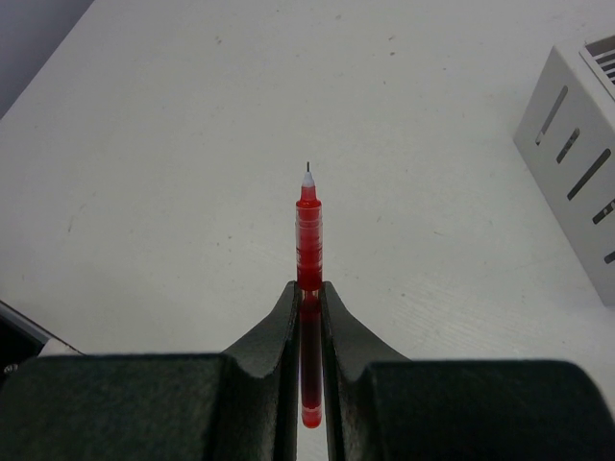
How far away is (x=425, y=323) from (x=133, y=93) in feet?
1.711

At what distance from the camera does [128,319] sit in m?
0.428

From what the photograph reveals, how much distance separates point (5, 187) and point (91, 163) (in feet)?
0.473

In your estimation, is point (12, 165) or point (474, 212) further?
point (12, 165)

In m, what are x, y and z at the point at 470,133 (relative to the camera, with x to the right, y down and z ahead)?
(0.174, -0.116, 0.421)

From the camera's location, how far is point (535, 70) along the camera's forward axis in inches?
17.00

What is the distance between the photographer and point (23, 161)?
1.835ft

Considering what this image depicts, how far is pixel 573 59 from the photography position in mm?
281

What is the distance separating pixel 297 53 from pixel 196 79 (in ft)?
0.496

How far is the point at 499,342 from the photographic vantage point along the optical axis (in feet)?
1.114

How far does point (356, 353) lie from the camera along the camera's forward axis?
0.081m

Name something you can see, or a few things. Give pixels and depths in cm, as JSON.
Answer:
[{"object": "red pen", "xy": [307, 231], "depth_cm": 13.4}]

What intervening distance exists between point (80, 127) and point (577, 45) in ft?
2.022

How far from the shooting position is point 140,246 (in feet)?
1.510

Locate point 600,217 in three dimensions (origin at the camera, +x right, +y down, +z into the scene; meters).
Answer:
(0.229, -0.015, 0.300)

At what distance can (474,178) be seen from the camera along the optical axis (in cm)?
40.1

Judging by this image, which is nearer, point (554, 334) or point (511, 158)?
point (554, 334)

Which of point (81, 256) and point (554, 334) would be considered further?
point (81, 256)
